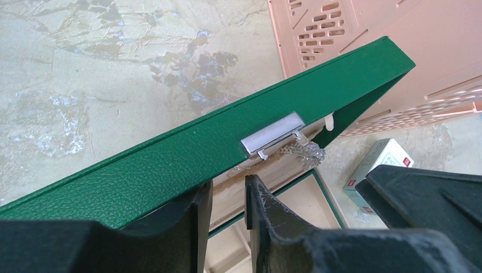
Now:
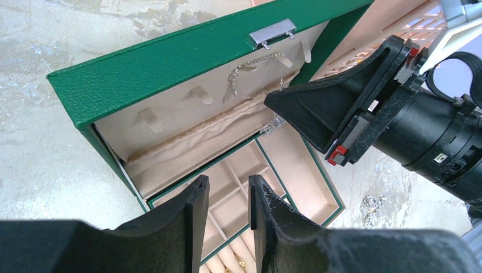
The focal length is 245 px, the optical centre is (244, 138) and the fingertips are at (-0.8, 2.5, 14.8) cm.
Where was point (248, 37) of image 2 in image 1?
[239, 144]
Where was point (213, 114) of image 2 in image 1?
[219, 182]
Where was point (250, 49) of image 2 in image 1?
[243, 158]
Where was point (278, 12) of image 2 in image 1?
[287, 98]
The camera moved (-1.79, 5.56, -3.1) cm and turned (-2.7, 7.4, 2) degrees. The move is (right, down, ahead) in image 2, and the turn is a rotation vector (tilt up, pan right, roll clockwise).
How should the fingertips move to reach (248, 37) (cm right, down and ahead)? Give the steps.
Match in image 1: (239, 144)
Lens distortion: small
Without the rotation = (239, 144) rotated by (2.7, -7.4, -2) degrees = (207, 133)
Parallax in y = 133 - 37 = 96 px
Pixels from centre = 133 - 138 = -5 px
Depth = (focal length × move down - pixels from centre × move ahead) / parallax = (245 × 5.56 - (-5) × (-3.1)) / 96 = (1362.2 - 15.5) / 96 = 1346.7 / 96 = 14.0 cm
Right of the camera = (x - centre x) × depth / focal length = (248 - 244) × 14.0 / 245 = 0.2 cm
Down from the camera = (y - centre y) × depth / focal length = (37 - 138) × 14.0 / 245 = -5.8 cm
Offset = (right, down, depth) - fingertips = (0.2, -5.8, 14.0) - (-0.8, 2.5, 14.8) = (1.0, -8.3, -0.8) cm
Between the fingers? no
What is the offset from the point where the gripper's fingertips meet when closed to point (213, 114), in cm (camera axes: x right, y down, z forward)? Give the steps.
Match in image 1: (219, 182)
Lens distortion: small
Without the rotation = (219, 182) rotated by (2.7, -7.4, -2) degrees = (188, 172)
Parallax in y = 172 - 114 = 58 px
Pixels from centre = 172 - 138 = 34 px
Depth = (focal length × move down - pixels from centre × move ahead) / parallax = (245 × 5.56 - 34 × (-3.1)) / 58 = (1362.2 - (-105.4)) / 58 = 1467.6 / 58 = 25.3 cm
Right of the camera = (x - centre x) × depth / focal length = (213 - 244) × 25.3 / 245 = -3.2 cm
Down from the camera = (y - centre y) × depth / focal length = (114 - 138) × 25.3 / 245 = -2.5 cm
Offset = (right, down, depth) - fingertips = (-3.2, -2.5, 25.3) - (-0.8, 2.5, 14.8) = (-2.4, -5.0, 10.5) cm
Between the fingers? no
